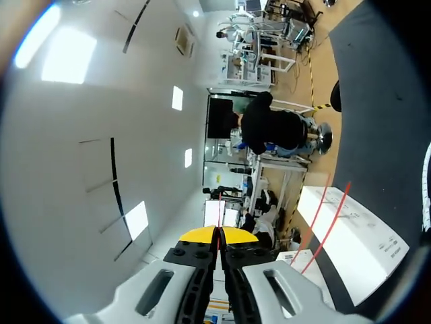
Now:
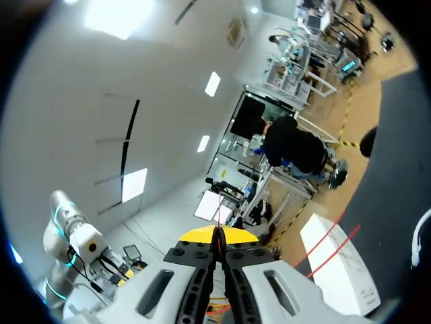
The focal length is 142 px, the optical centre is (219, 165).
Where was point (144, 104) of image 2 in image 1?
[119, 139]
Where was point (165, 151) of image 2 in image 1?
[154, 178]
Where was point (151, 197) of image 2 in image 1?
[158, 226]
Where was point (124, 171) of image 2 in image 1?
[123, 210]
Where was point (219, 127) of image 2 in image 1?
[197, 137]
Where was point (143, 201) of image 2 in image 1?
[152, 233]
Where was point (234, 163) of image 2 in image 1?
[223, 165]
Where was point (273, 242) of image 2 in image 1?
[288, 225]
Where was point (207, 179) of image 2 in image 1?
[204, 190]
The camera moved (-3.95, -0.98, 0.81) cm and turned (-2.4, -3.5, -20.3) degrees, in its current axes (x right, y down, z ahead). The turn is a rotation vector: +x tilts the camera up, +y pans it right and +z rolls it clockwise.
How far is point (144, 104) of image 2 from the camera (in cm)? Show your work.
Match in image 1: (119, 139)
Lens distortion: too large to triangulate
Depth by eye ≈ 169.0 cm
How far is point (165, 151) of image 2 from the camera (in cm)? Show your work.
Match in image 1: (154, 178)
Lens distortion: too large to triangulate
Depth by eye ≈ 286.3 cm
